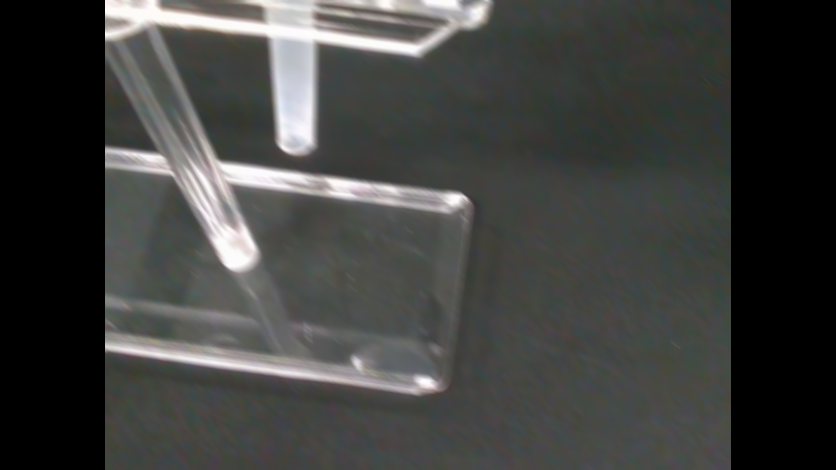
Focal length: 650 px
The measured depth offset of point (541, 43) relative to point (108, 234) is 0.069 m.
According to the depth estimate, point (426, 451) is 0.255 m from the camera.
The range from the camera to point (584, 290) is 0.291 m.
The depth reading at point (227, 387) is 0.267 m.
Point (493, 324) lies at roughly 0.282 m from the camera.
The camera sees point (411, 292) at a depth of 0.287 m.
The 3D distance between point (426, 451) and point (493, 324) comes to 0.061 m.
